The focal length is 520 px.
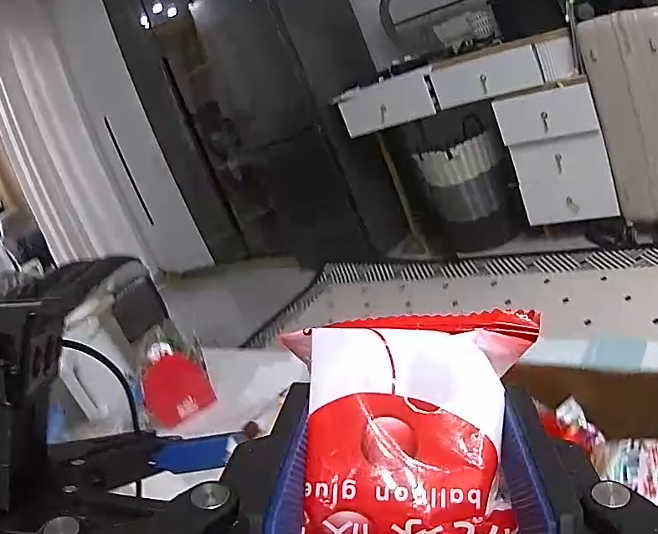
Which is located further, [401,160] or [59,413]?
[401,160]

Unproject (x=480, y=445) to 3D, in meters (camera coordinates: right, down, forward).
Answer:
(0.032, 0.039, 0.102)

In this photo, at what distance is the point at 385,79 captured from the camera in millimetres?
2074

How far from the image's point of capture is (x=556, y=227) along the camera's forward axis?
202.5 centimetres

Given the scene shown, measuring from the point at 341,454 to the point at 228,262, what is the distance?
3.688m

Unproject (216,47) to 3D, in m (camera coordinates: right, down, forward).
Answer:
(-0.659, -1.214, 2.641)

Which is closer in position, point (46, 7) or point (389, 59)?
point (389, 59)

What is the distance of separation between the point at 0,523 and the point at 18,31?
171.66 inches

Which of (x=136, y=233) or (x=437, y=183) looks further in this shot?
(x=136, y=233)

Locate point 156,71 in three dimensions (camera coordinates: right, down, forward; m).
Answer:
(-1.210, -1.313, 3.186)

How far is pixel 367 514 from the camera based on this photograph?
0.096 metres

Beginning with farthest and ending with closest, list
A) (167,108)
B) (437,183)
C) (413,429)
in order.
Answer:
(167,108)
(437,183)
(413,429)

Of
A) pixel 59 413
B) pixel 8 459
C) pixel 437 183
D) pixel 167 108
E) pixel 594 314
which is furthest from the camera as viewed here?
pixel 167 108

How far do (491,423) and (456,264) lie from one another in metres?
2.129

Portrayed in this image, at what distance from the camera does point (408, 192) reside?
8.002ft

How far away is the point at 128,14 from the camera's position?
120.98 inches

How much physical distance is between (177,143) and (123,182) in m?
0.737

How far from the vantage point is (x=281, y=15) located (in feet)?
7.500

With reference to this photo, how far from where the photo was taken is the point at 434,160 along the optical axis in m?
2.084

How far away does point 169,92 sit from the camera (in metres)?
3.209

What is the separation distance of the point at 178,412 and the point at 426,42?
212.4cm

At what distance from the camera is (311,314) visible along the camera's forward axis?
2389 mm

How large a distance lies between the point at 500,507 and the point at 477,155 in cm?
205.9
